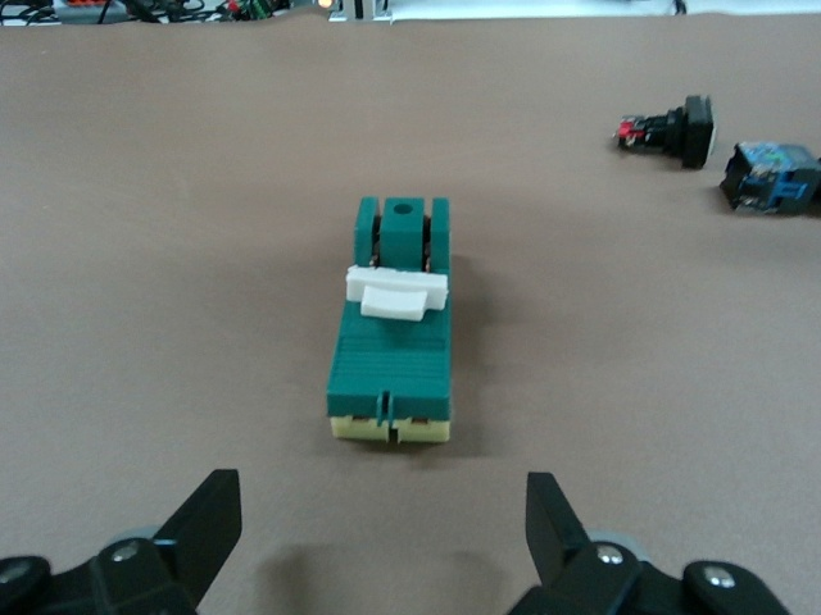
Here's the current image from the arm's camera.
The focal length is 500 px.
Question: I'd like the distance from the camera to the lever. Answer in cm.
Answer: About 18.8 centimetres from the camera.

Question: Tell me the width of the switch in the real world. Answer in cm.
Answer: That'd be about 4.3 centimetres.

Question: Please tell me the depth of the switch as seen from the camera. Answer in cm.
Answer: Somewhere near 19.3 centimetres.

